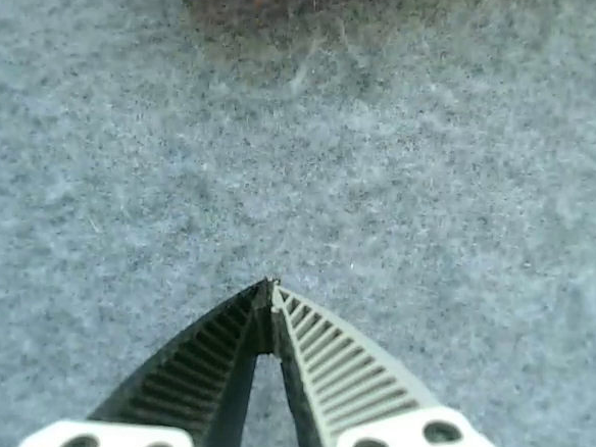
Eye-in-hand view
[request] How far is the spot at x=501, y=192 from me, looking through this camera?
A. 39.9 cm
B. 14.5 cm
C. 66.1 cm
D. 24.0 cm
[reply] B
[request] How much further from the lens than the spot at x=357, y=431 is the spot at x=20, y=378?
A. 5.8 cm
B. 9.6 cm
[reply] A
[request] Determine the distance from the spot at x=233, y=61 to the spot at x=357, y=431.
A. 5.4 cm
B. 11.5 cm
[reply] B
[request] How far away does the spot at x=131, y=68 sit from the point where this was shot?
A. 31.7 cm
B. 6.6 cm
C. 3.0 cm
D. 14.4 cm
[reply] D
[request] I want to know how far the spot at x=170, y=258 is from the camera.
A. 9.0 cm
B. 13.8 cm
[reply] B
